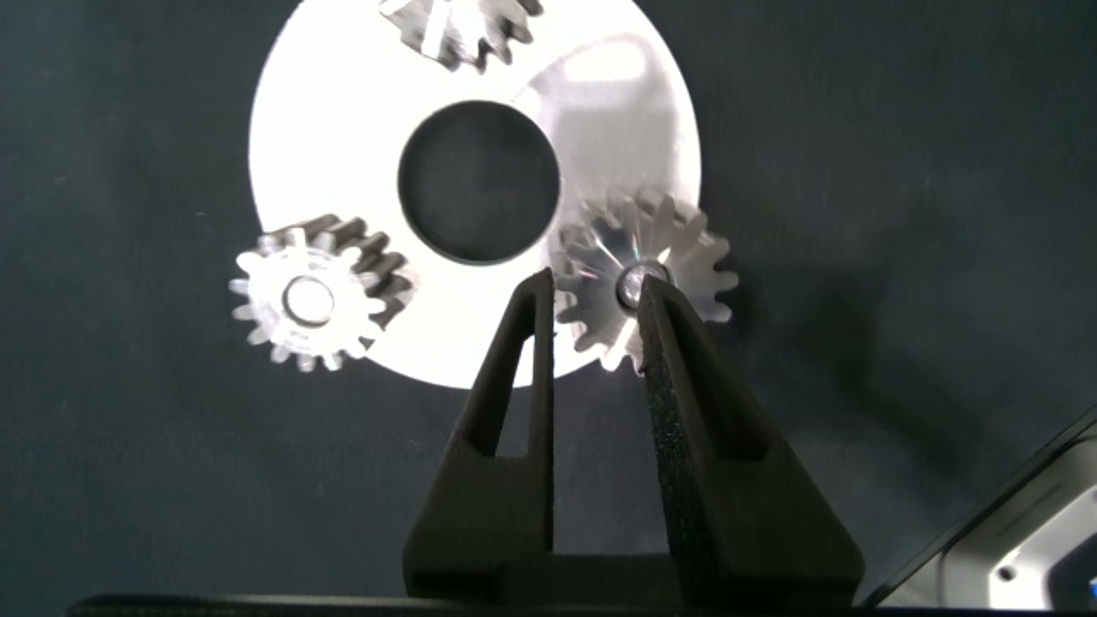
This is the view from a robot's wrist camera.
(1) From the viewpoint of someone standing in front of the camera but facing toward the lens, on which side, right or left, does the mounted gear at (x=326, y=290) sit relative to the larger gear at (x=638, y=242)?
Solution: right
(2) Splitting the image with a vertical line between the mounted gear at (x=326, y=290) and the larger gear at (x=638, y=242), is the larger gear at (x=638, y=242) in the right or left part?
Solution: right
